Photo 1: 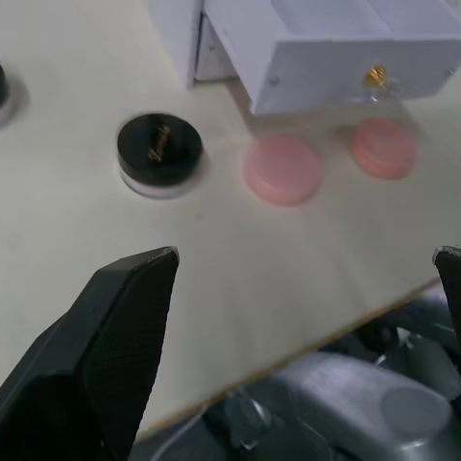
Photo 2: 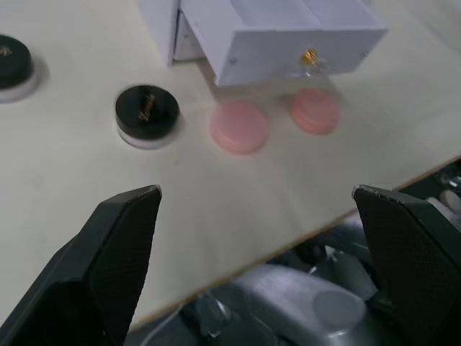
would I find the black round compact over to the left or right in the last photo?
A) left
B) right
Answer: A)
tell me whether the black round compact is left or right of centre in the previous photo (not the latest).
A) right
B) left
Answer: B)
